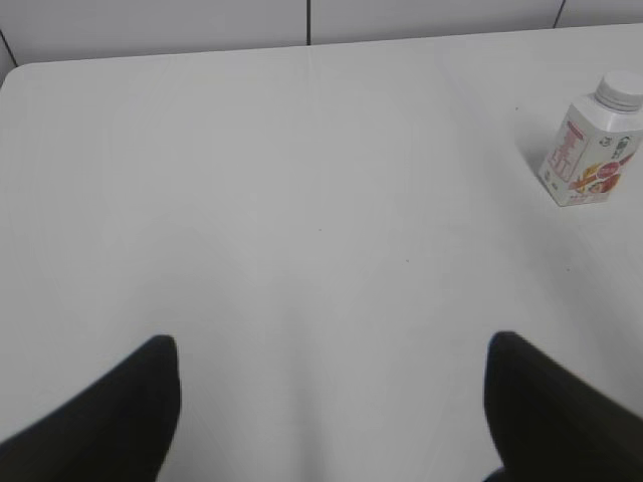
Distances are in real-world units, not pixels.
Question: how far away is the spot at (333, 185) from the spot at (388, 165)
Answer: Roughly 5.7 centimetres in a straight line.

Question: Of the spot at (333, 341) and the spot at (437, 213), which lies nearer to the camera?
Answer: Closer: the spot at (333, 341)

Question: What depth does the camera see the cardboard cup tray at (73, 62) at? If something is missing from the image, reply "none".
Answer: none

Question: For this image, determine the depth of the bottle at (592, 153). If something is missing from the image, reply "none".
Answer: Maybe 36.1 centimetres.

